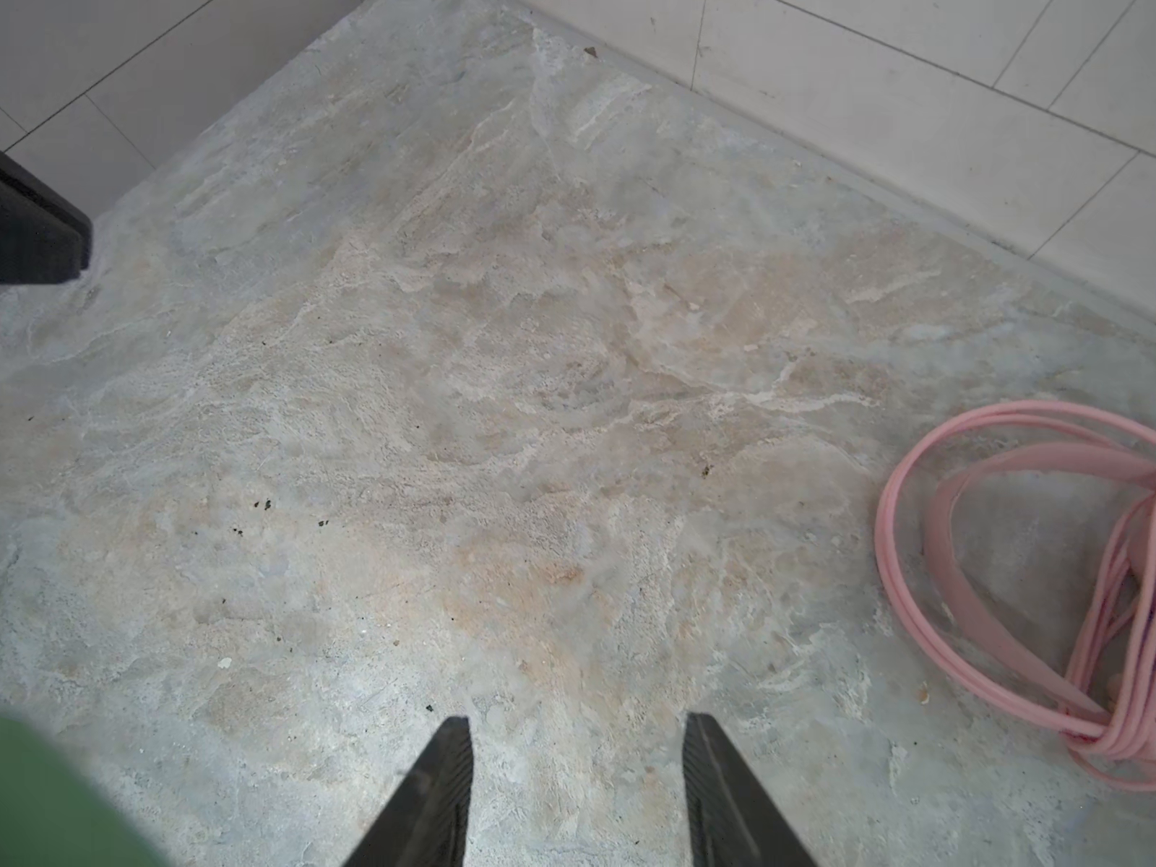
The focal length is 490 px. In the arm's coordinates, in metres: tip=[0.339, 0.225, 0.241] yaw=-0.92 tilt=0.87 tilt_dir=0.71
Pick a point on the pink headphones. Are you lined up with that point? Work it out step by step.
Pink headphones: pixel (1143, 601)
Going straight down, the gripper lands at: (596, 704)
Offset right in the picture ~ 0.274 m
Offset up in the picture ~ 0.044 m
Picture right, in the arm's axes = (cos(yaw), sin(yaw)) = (cos(-0.92), sin(-0.92)) = (0.606, -0.796)
Picture up, in the arm's axes = (-sin(yaw), cos(yaw)) = (0.796, 0.606)
Move = offset right * picture right + offset up * picture up = 0.274 * (0.606, -0.796) + 0.044 * (0.796, 0.606) = (0.201, -0.191) m
New position = tip + move = (0.339, 0.225) + (0.201, -0.191) = (0.540, 0.034) m
Length of the move = sqrt(0.201**2 + (-0.191)**2) = 0.277 m
Lined up (within 0.02 m)? 0.277 >= 0.02, so no
